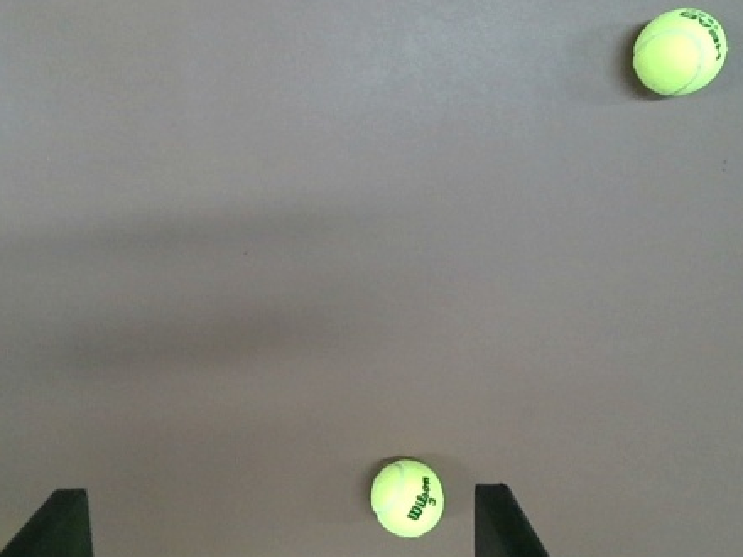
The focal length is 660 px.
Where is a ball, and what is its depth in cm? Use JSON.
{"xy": [681, 51], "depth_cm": 50.1}
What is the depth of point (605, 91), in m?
0.563
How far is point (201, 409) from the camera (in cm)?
64.1
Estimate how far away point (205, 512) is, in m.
0.666
